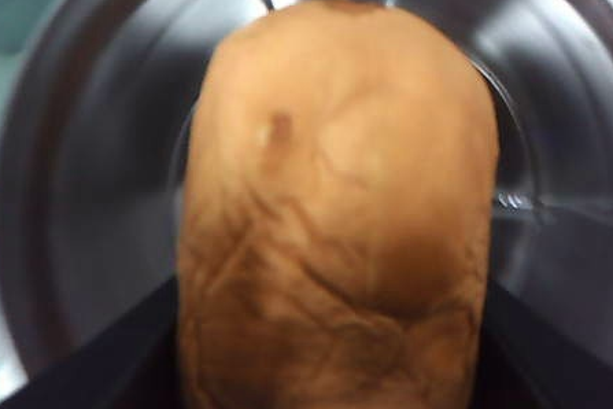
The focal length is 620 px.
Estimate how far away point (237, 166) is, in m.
0.078
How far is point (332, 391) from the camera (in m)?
0.075
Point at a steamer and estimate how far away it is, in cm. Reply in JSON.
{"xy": [586, 72], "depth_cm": 13.3}
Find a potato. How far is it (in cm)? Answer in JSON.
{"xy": [339, 251], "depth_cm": 7.4}
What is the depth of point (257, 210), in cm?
7.6
